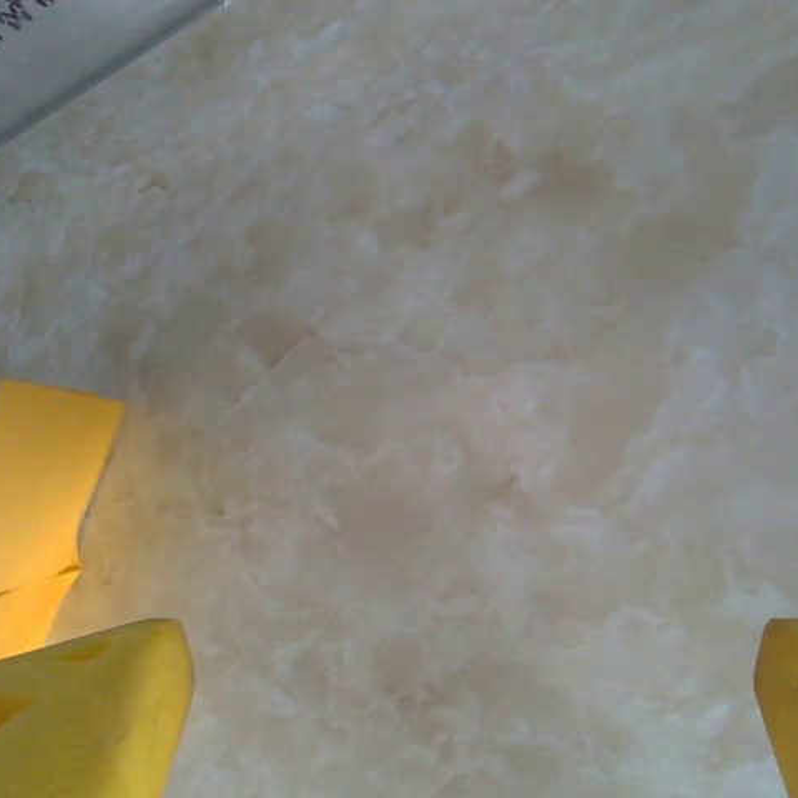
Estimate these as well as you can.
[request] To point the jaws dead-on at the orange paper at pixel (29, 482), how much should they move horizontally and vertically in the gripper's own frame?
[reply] 0.223 metres left, 0.105 metres down
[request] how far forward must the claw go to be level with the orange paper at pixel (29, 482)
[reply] 0.210 metres
